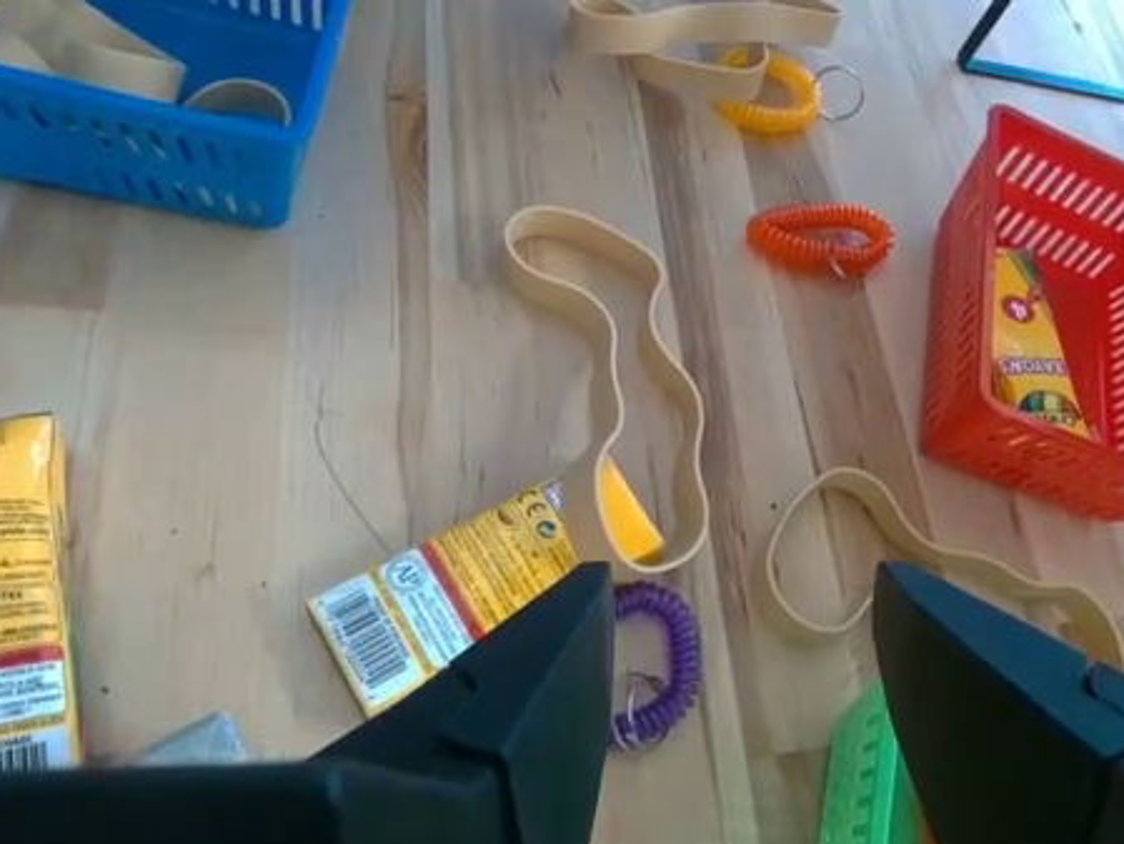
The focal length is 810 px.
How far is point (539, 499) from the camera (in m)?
0.242
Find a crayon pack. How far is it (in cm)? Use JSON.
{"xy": [1030, 351], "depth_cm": 32.7}
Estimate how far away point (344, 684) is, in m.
0.218
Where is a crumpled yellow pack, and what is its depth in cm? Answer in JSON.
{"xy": [446, 594], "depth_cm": 22.3}
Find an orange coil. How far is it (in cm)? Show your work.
Location: (817, 244)
Endpoints: (747, 241), (892, 241)
Span in pixels = 892 - 747 = 145 px
Physical span ≈ 6.3 cm
Depth = focal length × physical span / span in pixels = 810 × 6.3 / 145 = 35.2 cm
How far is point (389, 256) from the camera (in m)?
0.278
